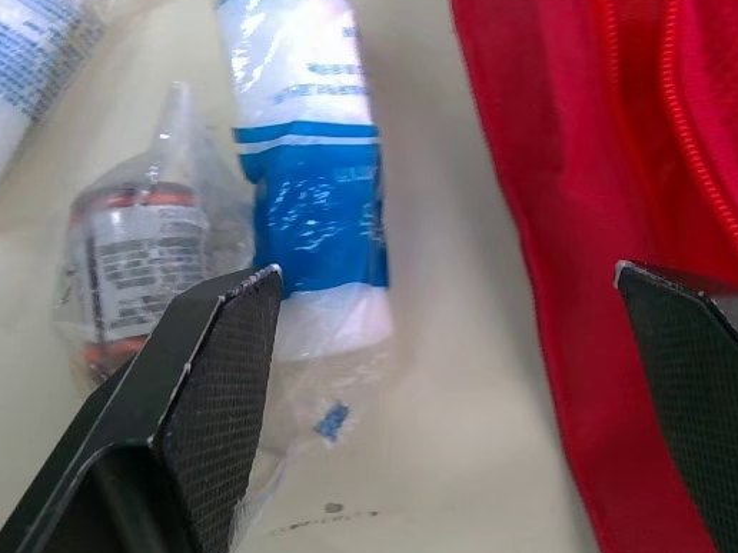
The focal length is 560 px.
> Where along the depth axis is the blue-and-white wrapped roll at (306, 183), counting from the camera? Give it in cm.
~11.2cm.
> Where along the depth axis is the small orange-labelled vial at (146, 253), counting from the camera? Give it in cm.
~11.7cm.
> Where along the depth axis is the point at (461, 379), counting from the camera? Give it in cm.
~13.2cm.
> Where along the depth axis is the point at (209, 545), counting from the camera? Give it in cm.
~6.8cm.
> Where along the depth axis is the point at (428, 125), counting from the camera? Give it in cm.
~14.1cm.
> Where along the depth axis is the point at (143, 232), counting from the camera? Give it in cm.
~11.7cm.
